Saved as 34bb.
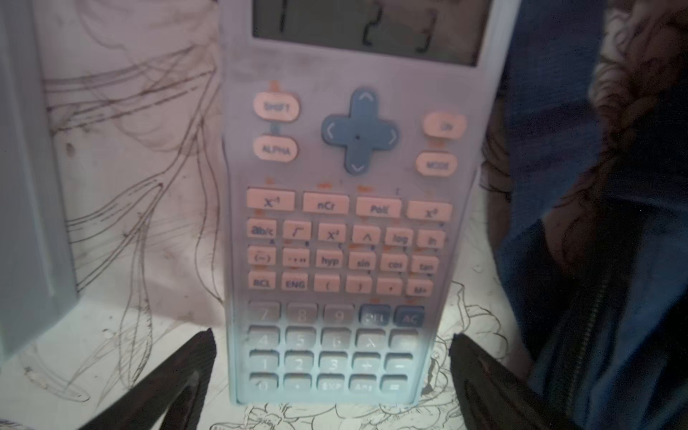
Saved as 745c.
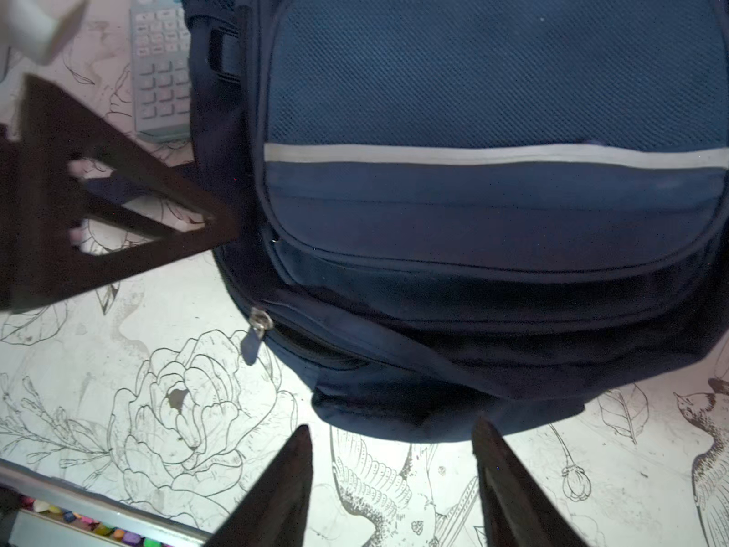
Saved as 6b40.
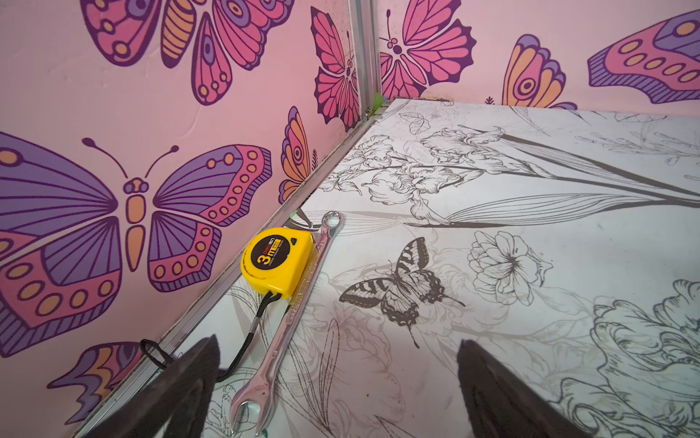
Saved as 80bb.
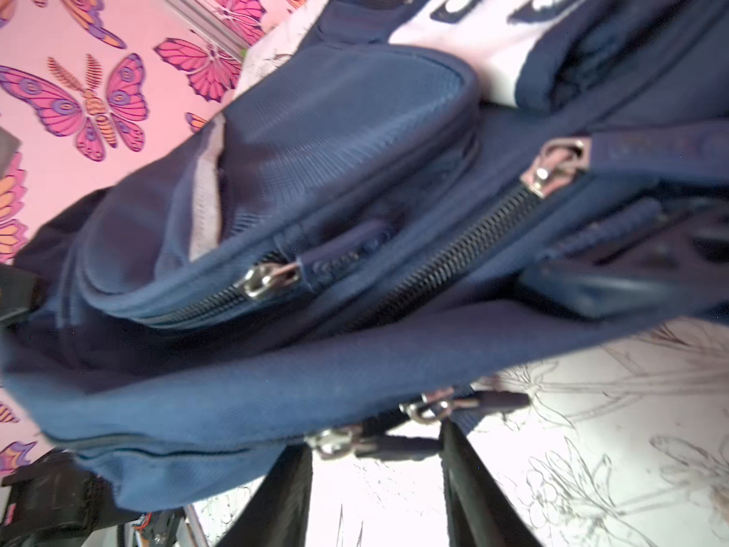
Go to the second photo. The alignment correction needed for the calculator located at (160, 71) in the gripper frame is 16.7 cm to the left and 10.5 cm up.
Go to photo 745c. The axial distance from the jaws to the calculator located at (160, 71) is 20.1 cm.
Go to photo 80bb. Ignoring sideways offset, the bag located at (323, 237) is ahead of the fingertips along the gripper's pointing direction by 3.0 cm.
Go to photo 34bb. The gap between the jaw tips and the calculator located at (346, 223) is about 5.2 cm.
